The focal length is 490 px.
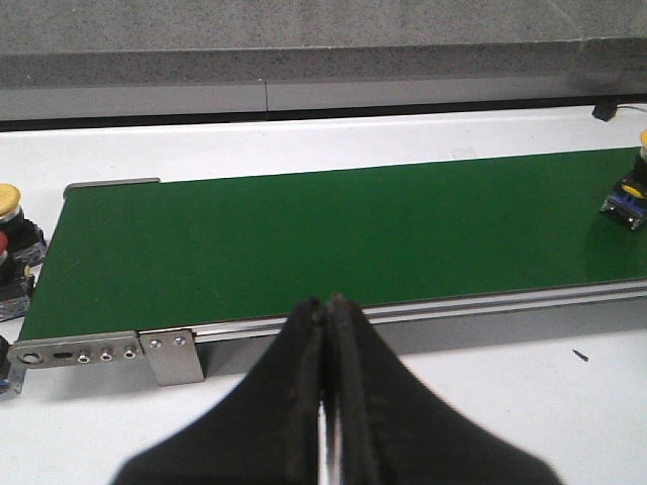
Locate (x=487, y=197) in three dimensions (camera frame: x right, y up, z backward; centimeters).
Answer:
(13.8, 1.9, -42.1)

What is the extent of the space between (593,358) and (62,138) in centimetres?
58.2

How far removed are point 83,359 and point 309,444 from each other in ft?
0.985

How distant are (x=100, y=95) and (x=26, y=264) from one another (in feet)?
0.798

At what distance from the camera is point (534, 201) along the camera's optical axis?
1.372 ft

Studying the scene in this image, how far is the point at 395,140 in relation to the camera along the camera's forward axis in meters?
0.591

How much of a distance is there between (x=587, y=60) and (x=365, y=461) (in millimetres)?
648

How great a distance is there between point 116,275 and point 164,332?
63mm

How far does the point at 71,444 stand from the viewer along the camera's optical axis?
339mm

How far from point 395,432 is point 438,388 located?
0.330m

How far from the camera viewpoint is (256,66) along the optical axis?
21.90 inches

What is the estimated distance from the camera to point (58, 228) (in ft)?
1.272

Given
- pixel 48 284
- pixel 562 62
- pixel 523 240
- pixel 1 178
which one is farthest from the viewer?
pixel 562 62

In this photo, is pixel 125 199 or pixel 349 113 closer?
pixel 125 199

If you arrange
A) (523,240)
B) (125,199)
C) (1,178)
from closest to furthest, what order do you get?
(523,240) < (125,199) < (1,178)

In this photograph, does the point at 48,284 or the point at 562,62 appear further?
the point at 562,62

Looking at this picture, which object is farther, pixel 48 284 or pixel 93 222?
pixel 93 222

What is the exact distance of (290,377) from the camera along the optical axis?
3.20 inches

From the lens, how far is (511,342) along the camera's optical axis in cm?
40.2

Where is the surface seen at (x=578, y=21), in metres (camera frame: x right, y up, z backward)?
(0.309, 0.241, -0.607)

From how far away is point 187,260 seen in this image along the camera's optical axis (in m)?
0.367

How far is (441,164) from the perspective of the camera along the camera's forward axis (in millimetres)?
451

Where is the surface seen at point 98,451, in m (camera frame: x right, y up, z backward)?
(-0.152, -0.156, -0.337)
